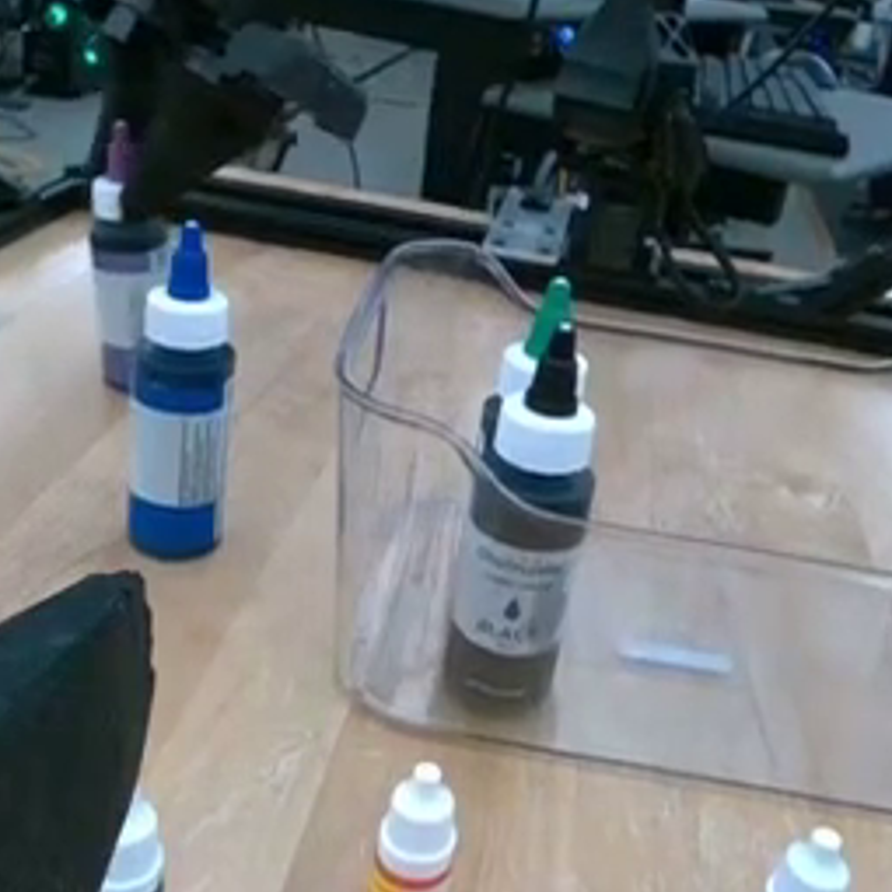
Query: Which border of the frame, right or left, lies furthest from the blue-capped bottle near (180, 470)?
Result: right
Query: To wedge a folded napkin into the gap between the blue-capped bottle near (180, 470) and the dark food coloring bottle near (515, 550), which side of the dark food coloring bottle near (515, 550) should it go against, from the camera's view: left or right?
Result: left
